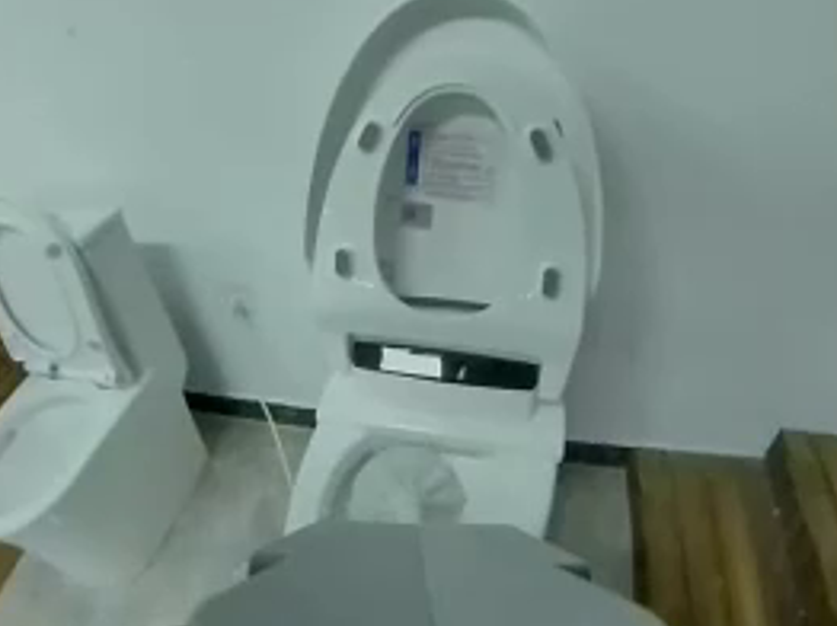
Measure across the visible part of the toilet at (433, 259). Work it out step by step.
True span ≈ 41.3 cm
Endpoints: (304, 252), (597, 269)
Apparent span = √((597 − 304)² + (269 − 252)²) = 293 px
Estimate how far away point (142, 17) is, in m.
0.64
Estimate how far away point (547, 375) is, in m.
0.72
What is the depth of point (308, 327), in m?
1.07
